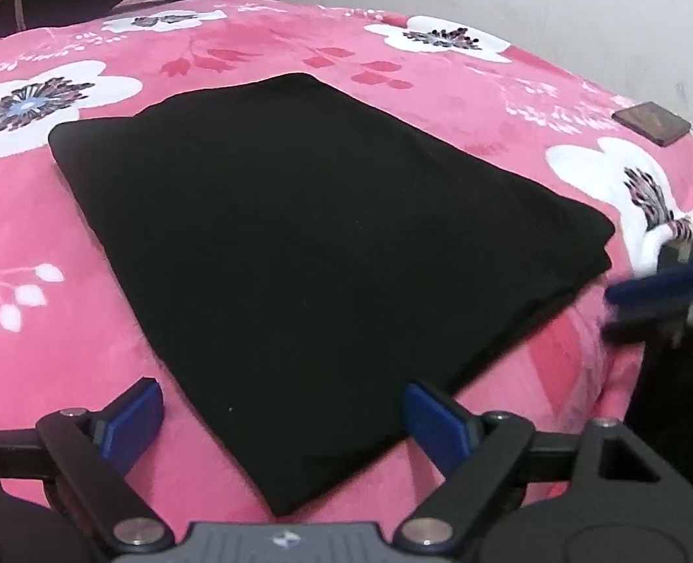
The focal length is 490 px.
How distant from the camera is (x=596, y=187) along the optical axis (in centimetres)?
31.7

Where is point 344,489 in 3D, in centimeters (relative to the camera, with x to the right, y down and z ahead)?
(0.1, 6.2, 13.8)

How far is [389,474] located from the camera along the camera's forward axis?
0.471 ft

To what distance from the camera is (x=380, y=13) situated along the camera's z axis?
0.868 m

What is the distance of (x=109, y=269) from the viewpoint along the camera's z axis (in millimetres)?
207

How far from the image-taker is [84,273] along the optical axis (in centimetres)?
20.3

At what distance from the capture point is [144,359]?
0.168 meters

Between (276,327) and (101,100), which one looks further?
(101,100)

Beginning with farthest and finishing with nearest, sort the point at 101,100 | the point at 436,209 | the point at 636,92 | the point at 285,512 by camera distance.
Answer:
the point at 636,92, the point at 101,100, the point at 436,209, the point at 285,512

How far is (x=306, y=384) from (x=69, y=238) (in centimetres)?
15.5

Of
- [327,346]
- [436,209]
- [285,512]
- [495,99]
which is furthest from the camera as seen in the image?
[495,99]

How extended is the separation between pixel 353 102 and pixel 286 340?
0.235 metres

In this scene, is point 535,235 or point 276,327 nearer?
point 276,327

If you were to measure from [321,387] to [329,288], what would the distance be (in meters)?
0.049

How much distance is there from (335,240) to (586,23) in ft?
4.525

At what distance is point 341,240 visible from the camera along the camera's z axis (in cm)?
22.1

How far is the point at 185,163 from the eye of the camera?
0.856 feet

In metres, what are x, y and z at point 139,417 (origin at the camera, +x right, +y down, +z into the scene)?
(-0.057, 0.038, 0.123)

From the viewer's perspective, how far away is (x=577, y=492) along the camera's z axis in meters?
0.068

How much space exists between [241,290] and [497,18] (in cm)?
151.1

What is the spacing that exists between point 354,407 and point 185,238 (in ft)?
0.364

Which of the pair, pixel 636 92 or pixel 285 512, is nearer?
pixel 285 512

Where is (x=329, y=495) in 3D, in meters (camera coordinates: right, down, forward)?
(-0.004, 0.064, 0.136)
